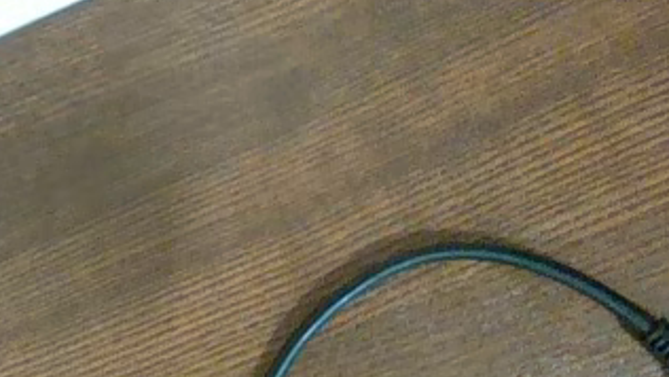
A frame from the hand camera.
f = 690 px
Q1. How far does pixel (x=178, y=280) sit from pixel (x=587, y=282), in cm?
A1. Roughly 12.9 cm in a straight line.

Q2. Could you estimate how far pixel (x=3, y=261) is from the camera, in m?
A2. It's roughly 0.230 m from the lens.

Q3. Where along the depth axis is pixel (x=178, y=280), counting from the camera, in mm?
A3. The camera is 227 mm from pixel (x=178, y=280).

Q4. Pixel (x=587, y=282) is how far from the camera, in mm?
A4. 222 mm, roughly.

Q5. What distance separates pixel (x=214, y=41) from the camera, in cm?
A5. Looks like 25.0 cm.

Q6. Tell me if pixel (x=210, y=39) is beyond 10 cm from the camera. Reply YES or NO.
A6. YES

